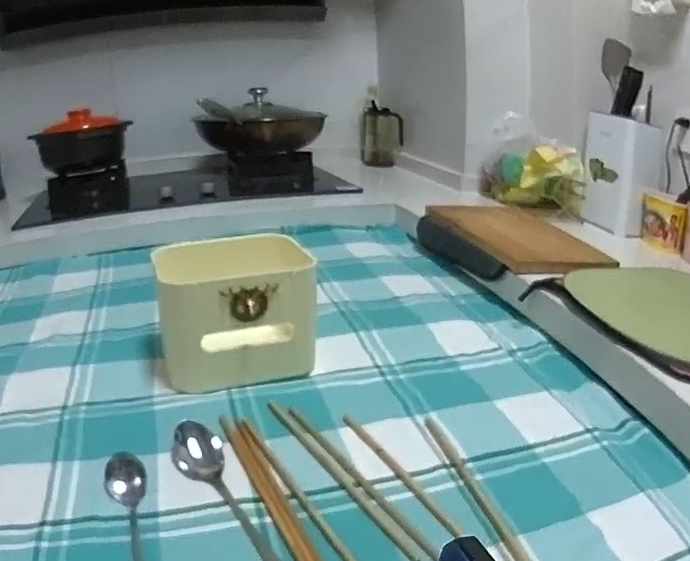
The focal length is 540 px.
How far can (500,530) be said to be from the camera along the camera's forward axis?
0.373 meters

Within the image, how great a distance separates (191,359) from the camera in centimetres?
51.4

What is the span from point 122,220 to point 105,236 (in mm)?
52

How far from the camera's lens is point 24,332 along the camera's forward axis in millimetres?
642

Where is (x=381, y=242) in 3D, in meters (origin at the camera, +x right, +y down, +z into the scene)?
(0.071, -0.073, 1.035)

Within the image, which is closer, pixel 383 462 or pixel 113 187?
pixel 383 462

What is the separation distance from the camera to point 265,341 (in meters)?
0.540

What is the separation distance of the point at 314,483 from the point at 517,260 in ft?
1.517

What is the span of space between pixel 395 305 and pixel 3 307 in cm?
59.9

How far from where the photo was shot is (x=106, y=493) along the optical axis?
0.379 m

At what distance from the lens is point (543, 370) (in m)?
0.617

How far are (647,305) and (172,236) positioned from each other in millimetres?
804

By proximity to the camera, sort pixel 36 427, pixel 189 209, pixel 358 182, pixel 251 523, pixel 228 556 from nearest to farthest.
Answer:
pixel 228 556, pixel 251 523, pixel 36 427, pixel 189 209, pixel 358 182

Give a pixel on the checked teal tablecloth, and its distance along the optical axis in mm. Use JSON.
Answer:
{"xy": [4, 438], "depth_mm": 428}

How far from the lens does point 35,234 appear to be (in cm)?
89.3

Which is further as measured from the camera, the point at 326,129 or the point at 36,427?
the point at 326,129

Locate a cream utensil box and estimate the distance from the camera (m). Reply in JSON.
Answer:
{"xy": [235, 313], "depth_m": 0.513}

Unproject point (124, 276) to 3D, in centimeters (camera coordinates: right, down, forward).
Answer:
(-35.8, -1.3, 83.3)

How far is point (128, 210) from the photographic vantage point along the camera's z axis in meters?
1.026
